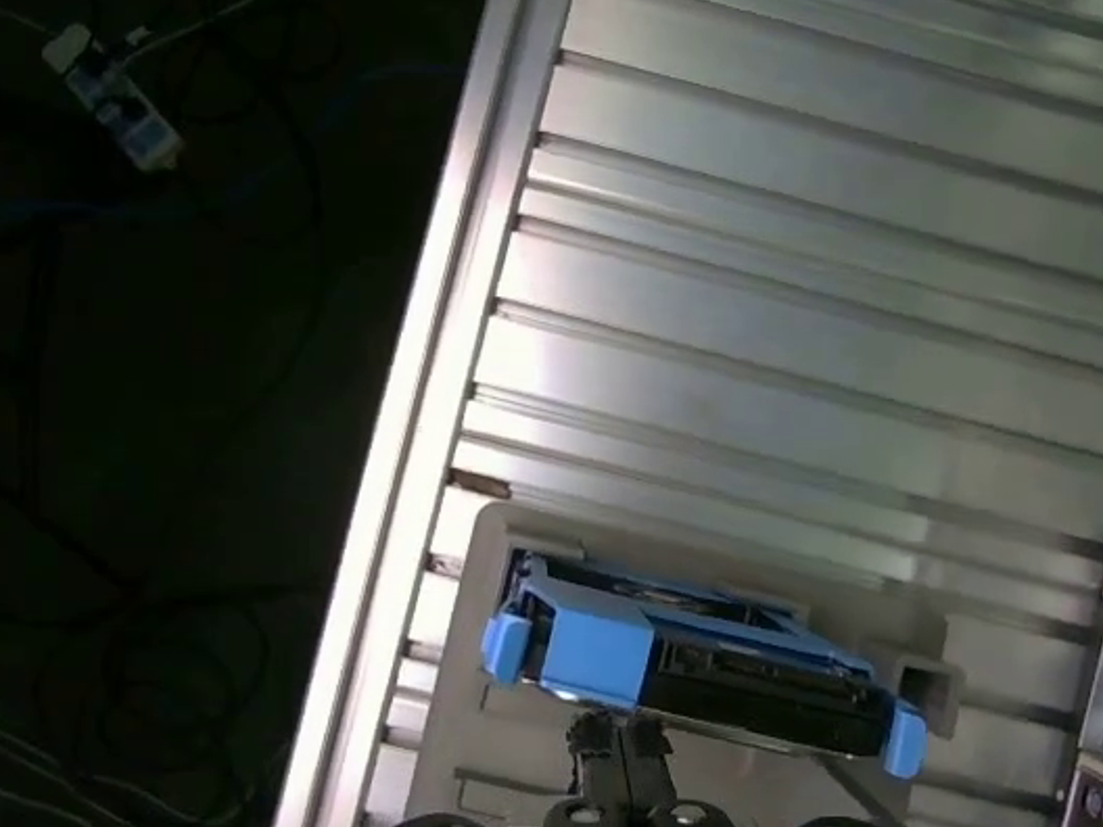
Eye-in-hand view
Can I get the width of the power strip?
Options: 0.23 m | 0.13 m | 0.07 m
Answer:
0.07 m
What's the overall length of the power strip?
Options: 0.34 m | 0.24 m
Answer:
0.24 m
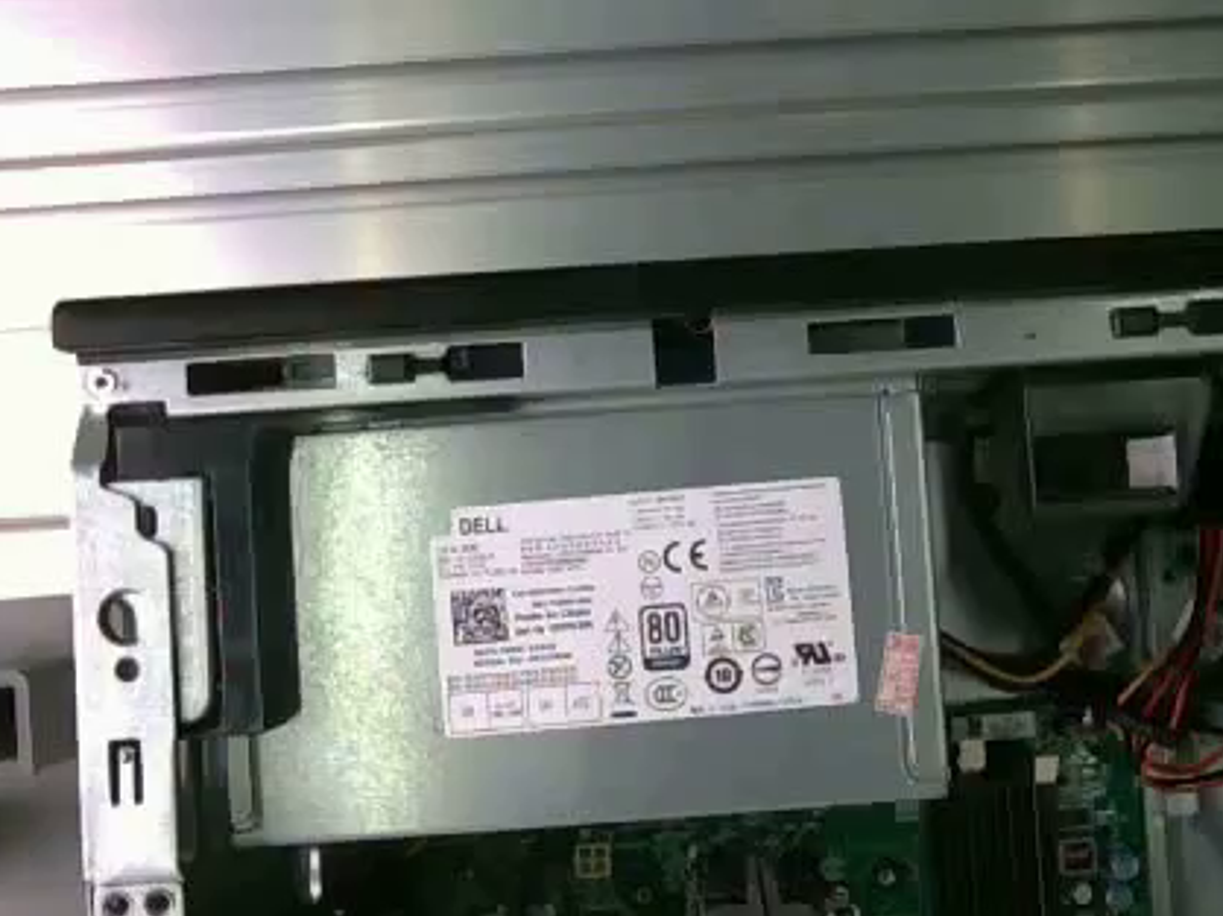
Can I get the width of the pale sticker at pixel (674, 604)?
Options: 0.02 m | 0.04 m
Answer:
0.04 m
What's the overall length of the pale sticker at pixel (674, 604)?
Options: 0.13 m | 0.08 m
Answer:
0.08 m
